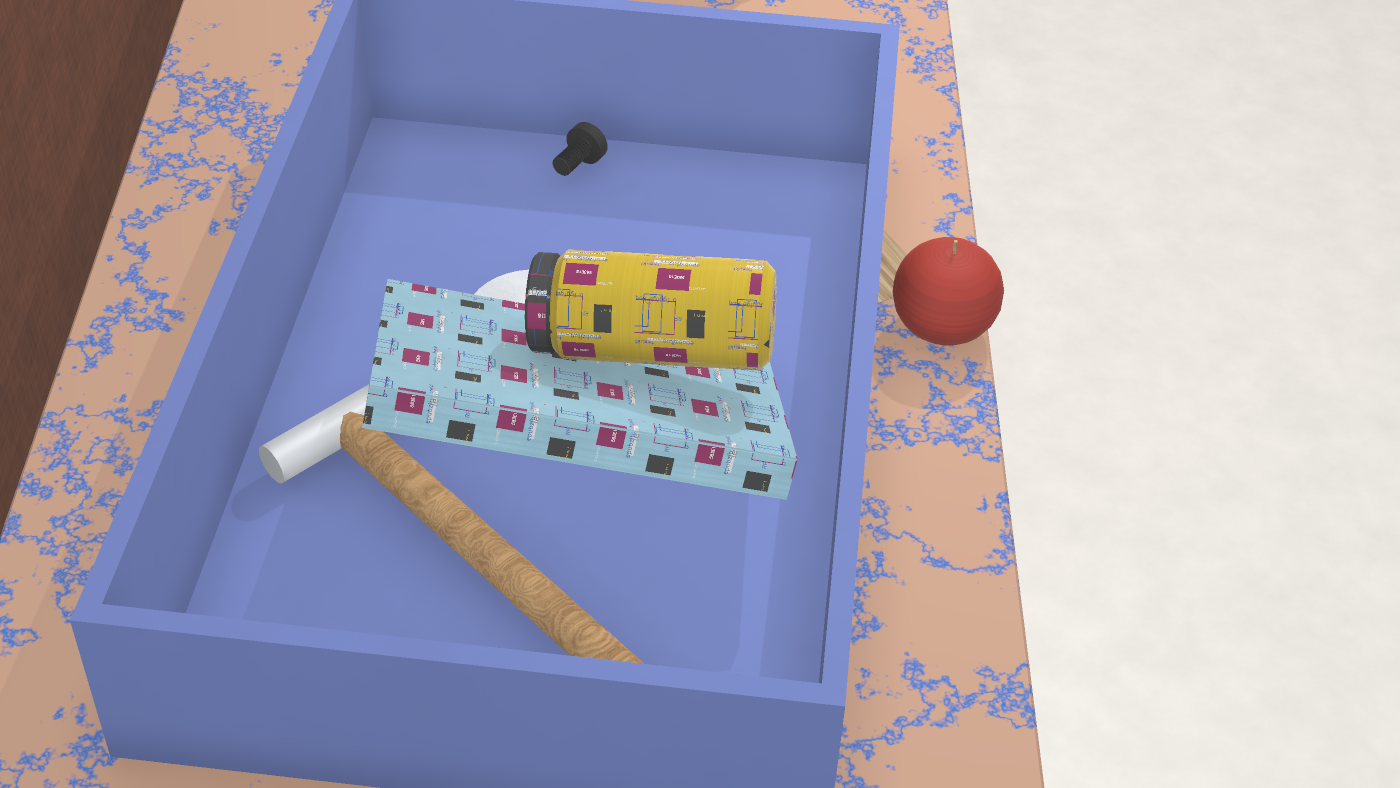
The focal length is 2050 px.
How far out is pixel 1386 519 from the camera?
229.4cm

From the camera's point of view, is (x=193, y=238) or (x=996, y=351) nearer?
(x=193, y=238)

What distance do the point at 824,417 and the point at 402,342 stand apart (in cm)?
28.8

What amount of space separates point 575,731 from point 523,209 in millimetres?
516

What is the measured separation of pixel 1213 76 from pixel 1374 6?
1.073 feet

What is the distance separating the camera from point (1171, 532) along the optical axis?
89.42 inches

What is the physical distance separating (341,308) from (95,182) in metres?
0.44

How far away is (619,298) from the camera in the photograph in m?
1.21

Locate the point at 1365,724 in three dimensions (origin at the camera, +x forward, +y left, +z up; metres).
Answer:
(2.093, -0.678, -0.337)

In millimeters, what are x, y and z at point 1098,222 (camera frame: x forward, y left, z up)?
(2647, -514, 221)

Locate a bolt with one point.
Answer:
(581, 148)

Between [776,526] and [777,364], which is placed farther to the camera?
[777,364]

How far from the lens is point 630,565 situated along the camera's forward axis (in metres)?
1.25

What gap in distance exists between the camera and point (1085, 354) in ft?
8.11

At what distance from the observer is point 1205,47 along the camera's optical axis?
2931 mm

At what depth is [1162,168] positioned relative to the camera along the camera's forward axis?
2.73 metres

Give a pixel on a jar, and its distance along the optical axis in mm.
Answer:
(652, 309), 1207 mm

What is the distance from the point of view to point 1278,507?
2.30 meters
